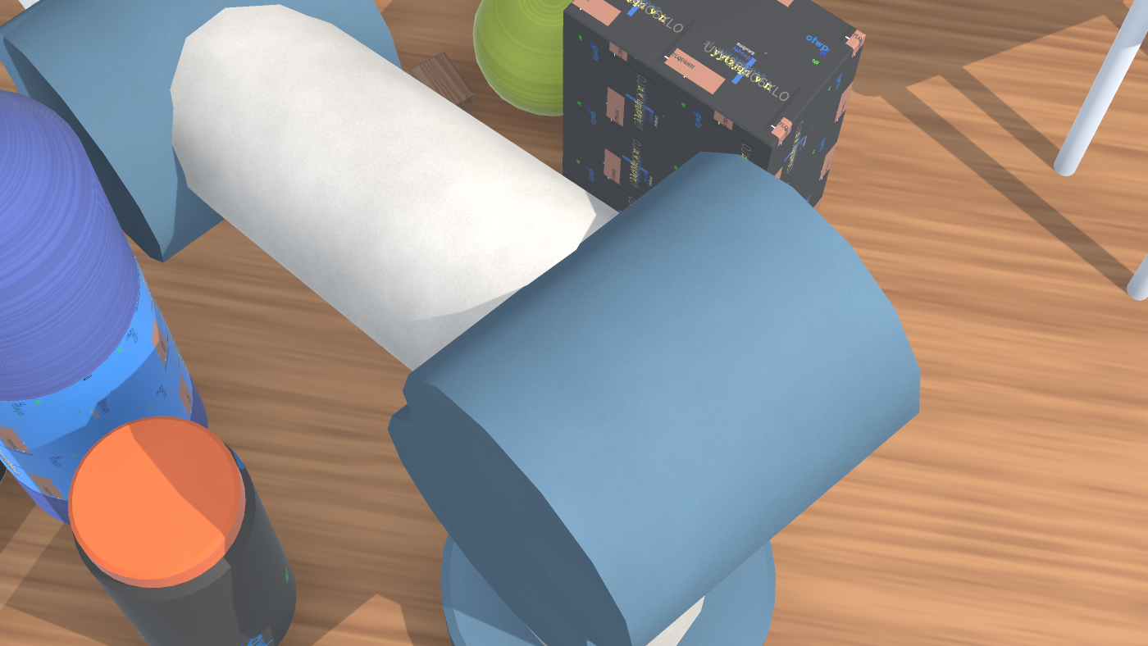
### the box at pixel column 702, row 90 further than 200 cm from cam
Write 1 for yes and 0 for no.
0

### Does the jar at pixel column 180, row 537 appear deeper in the image than the point at column 656, row 133? Write 1 for yes and 0 for no.
0

### camera to the point at column 435, row 307 distance pls
around 59.1 cm

### What depth would a depth sensor at the camera report for the point at column 403, row 348?
around 61.3 cm

### What's the range from the camera to the point at column 77, row 25?
around 68.6 cm

